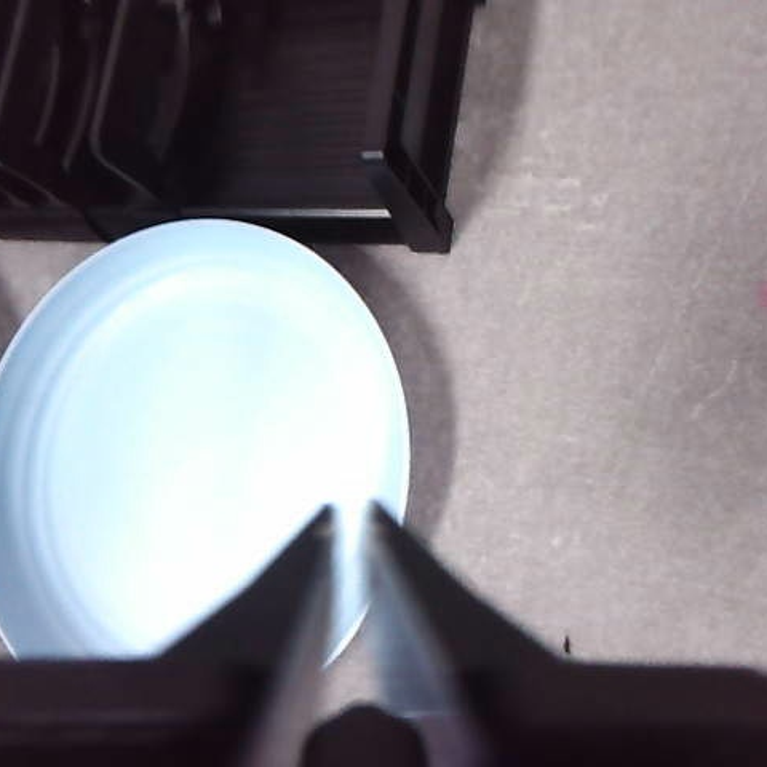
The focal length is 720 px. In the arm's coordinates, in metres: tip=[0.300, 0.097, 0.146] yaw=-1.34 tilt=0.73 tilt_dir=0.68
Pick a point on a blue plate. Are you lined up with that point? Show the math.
Blue plate: at (189, 433)
Going straight down, the gripper lands at: (486, 552)
Offset right in the image ~ -0.129 m
Offset up in the image ~ 0.051 m
Image right, in the arm's axes = (cos(yaw), sin(yaw)) = (cos(-1.34), sin(-1.34)) = (0.229, -0.973)
Image up, in the arm's axes = (-sin(yaw), cos(yaw)) = (0.973, 0.229)
Move = offset right * image right + offset up * image up = -0.129 * (0.229, -0.973) + 0.051 * (0.973, 0.229) = (0.020, 0.137) m
New position = tip + move = (0.300, 0.097) + (0.020, 0.137) = (0.320, 0.234) m
Length of the move = sqrt(0.020**2 + 0.137**2) = 0.138 m
Lined up (within 0.02 m)? 0.138 >= 0.02, so no
